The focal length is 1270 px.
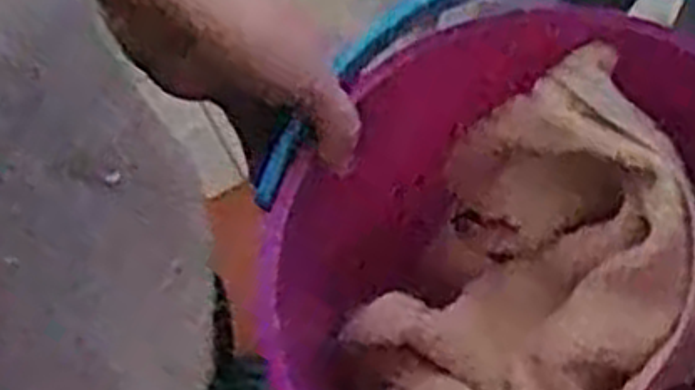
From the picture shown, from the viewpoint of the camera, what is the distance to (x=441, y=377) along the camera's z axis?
0.638 metres

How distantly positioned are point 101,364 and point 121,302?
0.80 inches

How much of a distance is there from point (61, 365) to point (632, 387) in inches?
14.19

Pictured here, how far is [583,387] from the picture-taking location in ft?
2.018

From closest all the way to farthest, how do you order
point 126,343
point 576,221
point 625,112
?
point 126,343 < point 625,112 < point 576,221

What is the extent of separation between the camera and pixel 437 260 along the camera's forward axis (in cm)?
68.4

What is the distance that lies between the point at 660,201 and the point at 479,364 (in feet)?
0.419

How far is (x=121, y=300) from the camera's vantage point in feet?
1.103

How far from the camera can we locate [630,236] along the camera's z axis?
601mm

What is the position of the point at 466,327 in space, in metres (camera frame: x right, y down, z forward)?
(0.060, 0.067, 0.642)

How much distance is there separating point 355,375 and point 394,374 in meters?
0.059

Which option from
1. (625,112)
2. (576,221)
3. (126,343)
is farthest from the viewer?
(576,221)

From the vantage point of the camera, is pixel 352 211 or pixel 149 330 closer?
pixel 149 330

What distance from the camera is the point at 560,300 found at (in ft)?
2.117

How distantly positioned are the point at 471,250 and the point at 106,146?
0.356 metres

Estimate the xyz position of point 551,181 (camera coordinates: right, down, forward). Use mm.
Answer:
(103, -7, 639)

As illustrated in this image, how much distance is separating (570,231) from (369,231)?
11.6cm

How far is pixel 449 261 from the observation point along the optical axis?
0.681 meters

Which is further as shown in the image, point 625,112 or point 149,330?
point 625,112

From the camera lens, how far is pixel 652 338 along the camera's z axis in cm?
59.4

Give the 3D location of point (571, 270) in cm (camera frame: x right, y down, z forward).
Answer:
(11.3, 3.8, 63.6)

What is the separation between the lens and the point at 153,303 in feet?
1.153

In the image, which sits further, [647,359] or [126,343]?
[647,359]
